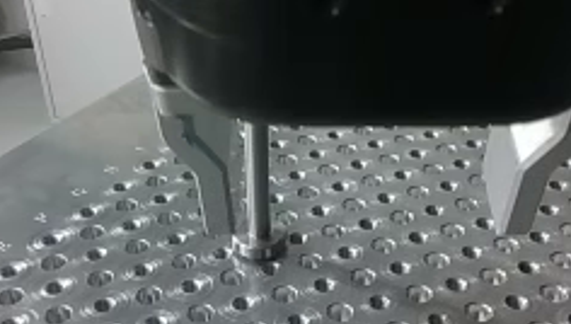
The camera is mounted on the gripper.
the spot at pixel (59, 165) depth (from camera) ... 31.8 centimeters
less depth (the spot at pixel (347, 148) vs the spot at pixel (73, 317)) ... the spot at pixel (73, 317)
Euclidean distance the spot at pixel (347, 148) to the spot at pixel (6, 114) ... 166.4 centimeters
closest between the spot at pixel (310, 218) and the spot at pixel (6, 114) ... the spot at pixel (310, 218)
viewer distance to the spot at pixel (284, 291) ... 24.5 centimeters
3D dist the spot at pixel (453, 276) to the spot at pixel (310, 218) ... 6.0 centimeters
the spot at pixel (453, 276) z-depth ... 25.0 centimeters
